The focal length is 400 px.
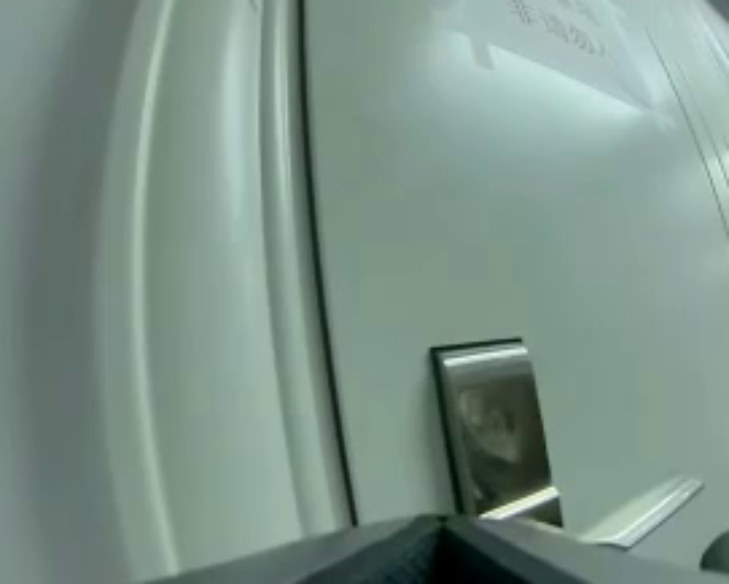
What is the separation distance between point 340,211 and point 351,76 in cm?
10.4

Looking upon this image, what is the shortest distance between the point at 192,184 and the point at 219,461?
131 mm

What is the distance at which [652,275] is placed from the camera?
32.3 cm

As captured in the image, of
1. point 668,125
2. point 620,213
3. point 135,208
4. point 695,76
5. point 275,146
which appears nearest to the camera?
point 135,208

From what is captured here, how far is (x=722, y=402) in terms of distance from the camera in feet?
1.057

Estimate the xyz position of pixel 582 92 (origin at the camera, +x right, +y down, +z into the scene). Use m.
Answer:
(0.215, -0.212, 0.362)

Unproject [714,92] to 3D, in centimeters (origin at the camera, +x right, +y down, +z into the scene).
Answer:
(62.6, -39.5, 55.1)

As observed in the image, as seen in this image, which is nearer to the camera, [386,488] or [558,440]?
[386,488]

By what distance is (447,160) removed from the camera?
0.890 ft

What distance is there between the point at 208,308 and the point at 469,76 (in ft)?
0.867

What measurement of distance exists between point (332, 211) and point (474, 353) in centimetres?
11.7

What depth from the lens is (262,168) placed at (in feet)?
0.744

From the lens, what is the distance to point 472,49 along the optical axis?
31.6 cm

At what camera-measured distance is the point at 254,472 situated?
17.7cm

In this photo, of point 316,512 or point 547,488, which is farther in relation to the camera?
point 547,488

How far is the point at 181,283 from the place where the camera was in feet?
0.602

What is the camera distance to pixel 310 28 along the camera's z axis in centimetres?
26.6

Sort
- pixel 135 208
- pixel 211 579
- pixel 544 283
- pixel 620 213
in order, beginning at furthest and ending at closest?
pixel 620 213
pixel 544 283
pixel 135 208
pixel 211 579

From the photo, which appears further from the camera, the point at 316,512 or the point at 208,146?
the point at 208,146

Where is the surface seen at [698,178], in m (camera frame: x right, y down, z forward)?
(0.428, -0.161, 0.418)

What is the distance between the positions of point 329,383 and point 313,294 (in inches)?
1.88

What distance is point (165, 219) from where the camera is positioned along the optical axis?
0.187 m

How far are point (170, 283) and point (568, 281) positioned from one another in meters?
0.260
